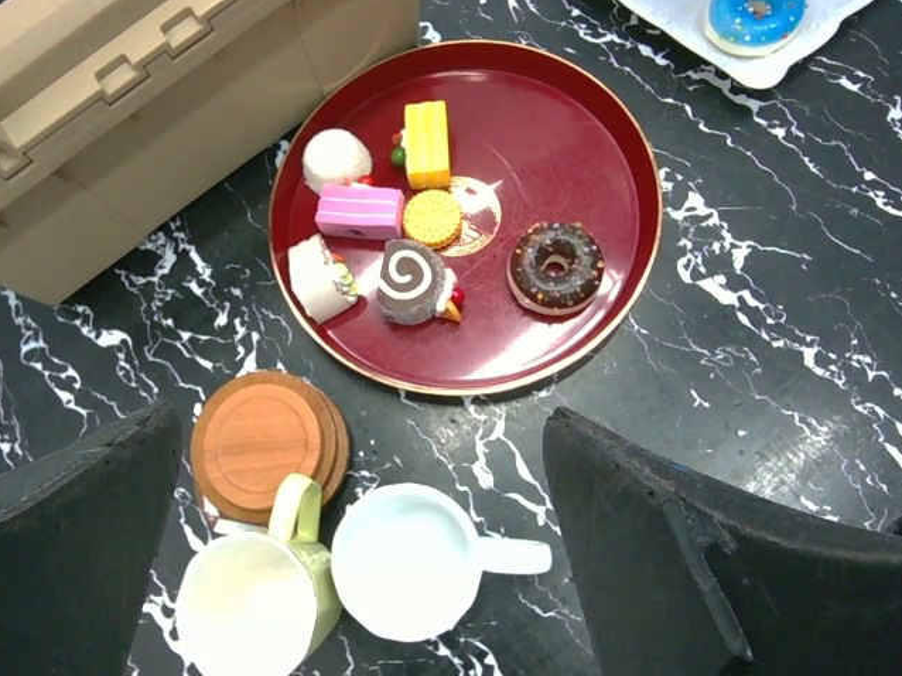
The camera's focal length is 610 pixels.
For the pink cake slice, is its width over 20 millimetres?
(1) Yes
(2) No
1

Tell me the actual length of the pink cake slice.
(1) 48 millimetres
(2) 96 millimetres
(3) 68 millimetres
3

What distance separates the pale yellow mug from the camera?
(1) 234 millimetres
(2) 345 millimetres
2

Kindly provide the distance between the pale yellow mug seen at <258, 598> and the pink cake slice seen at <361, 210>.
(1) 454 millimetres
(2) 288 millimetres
2

